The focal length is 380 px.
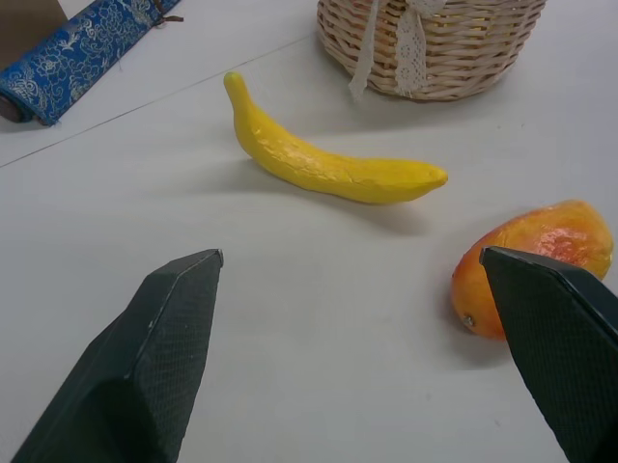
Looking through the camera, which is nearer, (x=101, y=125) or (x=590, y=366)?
(x=590, y=366)

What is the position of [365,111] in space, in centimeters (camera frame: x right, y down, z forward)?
(4.7, -9.9, 31.2)

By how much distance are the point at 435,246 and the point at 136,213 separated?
0.647ft

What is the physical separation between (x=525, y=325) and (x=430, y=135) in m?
0.238

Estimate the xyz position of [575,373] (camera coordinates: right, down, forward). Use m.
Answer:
(0.048, 0.025, 0.067)

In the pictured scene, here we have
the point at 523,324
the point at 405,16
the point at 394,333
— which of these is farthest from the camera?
the point at 405,16

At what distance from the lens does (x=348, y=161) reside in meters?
0.257

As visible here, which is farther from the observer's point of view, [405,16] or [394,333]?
[405,16]

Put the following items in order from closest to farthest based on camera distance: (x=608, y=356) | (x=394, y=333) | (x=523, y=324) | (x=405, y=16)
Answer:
1. (x=608, y=356)
2. (x=523, y=324)
3. (x=394, y=333)
4. (x=405, y=16)

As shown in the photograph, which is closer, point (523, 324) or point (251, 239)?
point (523, 324)

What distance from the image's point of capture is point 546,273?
0.246 feet

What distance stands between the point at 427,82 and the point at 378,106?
0.042 m

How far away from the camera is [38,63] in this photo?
315 millimetres

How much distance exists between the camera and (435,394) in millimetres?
190

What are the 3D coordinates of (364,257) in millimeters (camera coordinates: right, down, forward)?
(35, 15, 235)

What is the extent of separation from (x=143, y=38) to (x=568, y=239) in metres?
0.425

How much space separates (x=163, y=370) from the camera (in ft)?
0.209

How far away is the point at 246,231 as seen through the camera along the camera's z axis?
0.809 ft

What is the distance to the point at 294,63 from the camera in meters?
0.359

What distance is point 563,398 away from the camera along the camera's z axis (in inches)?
2.75

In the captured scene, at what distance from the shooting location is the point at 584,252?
19.5cm

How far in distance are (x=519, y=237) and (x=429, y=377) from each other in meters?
0.090

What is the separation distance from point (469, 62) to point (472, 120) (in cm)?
4.4
